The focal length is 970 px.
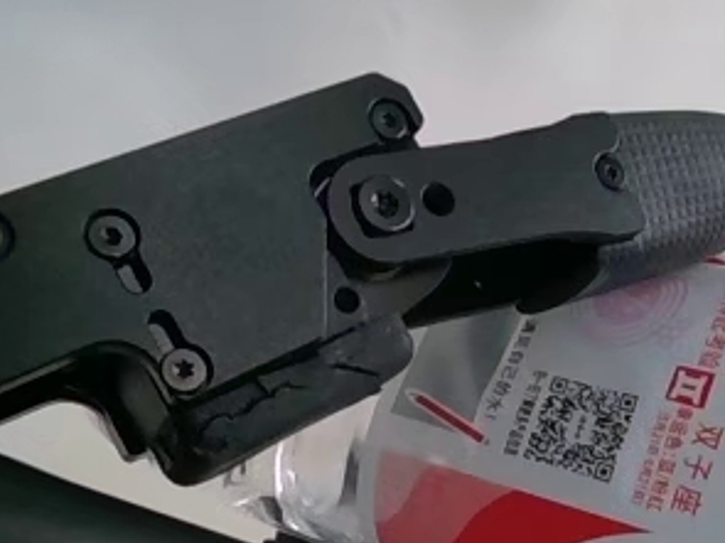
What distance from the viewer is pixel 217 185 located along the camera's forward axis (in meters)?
0.082

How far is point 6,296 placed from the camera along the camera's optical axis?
0.243 ft

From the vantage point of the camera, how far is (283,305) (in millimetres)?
81

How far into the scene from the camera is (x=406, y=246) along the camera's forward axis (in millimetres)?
84

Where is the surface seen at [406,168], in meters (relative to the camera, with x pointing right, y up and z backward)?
(0.004, 0.009, -0.087)

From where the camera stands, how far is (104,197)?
3.09 inches

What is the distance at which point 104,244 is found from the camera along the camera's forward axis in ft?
0.254

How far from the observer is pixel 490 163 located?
0.294 ft

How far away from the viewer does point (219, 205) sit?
0.268ft

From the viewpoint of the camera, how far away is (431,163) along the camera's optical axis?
87mm
